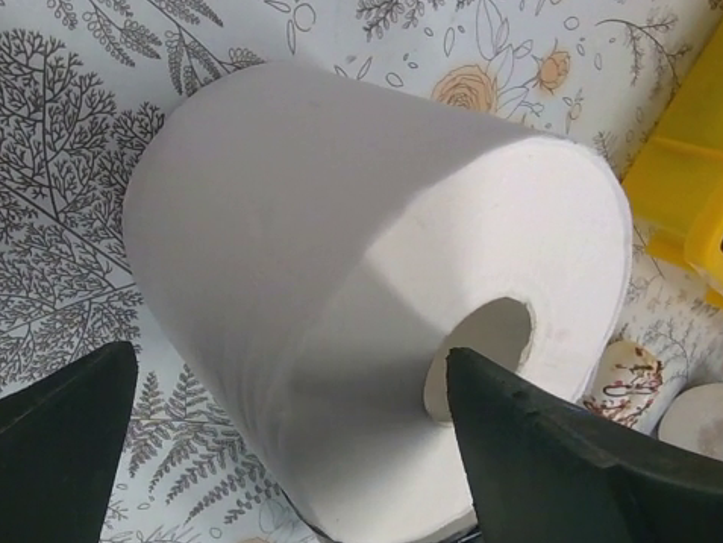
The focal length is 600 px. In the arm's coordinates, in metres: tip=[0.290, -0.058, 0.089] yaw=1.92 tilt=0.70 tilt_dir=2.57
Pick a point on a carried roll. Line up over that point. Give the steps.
Carried roll: pixel (331, 229)
Where the gripper would land: (288, 359)
Error right in the picture ≈ -0.005 m (measured parallel to the ground, though from here the point appears right of the landing spot)
Error up in the picture ≈ 0.043 m
Picture right, in the arm's axes = (cos(yaw), sin(yaw)) = (cos(1.92), sin(1.92)) = (-0.342, 0.940)
Picture up, in the arm's axes = (-sin(yaw), cos(yaw)) = (-0.940, -0.342)
Move = error right * picture right + error up * picture up = -0.005 * (-0.342, 0.940) + 0.043 * (-0.940, -0.342) = (-0.039, -0.019) m
Target = tip + move = (0.290, -0.058) + (-0.039, -0.019) = (0.251, -0.077) m
Distance to move = sqrt((-0.039)^2 + (-0.019)^2) = 0.043 m
Lined up already (within 0.02 m)? 0.043 >= 0.02, so no
